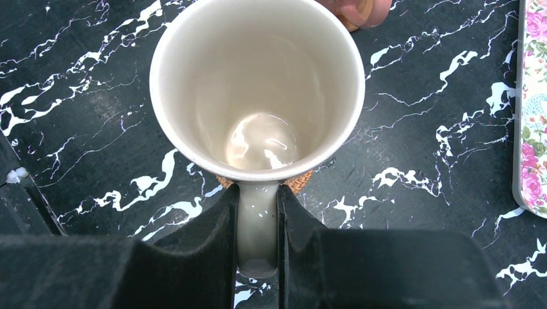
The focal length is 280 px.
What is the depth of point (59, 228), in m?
0.244
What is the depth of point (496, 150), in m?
0.271
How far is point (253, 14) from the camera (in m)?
0.135
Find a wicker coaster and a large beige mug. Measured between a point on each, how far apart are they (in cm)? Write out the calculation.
Wicker coaster: at (298, 186), depth ≈ 25.3 cm
Large beige mug: at (257, 73), depth ≈ 16.0 cm
Gap in the image plane ≈ 8.1 cm
Depth gap = 25.3 - 16.0 = 9.3 cm
Distance = √(gap in the image plane² + depth gap²) = √(8.1² + 9.3²) = 12.3 cm
